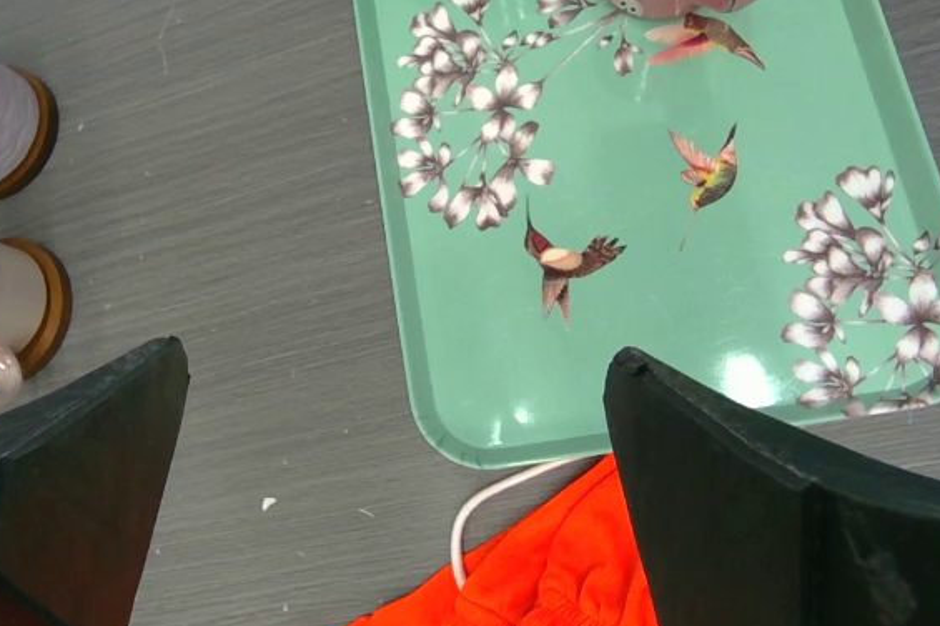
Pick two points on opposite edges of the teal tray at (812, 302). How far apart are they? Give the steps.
Actual span ≈ 31.0 cm
Edges: (380, 185), (916, 110)
Span in pixels = √((916 - 380)² + (185 - 110)²) = 541 px
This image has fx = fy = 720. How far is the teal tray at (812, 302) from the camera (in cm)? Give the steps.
Depth = focal length × actual span / span in pixels = 720 × 31.0 / 541 = 41.3 cm
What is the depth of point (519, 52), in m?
0.473
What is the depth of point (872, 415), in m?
0.382
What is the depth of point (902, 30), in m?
0.421
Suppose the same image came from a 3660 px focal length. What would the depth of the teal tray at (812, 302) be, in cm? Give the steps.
Depth = focal length × actual span / span in pixels = 3660 × 31.0 / 541 = 209.7 cm
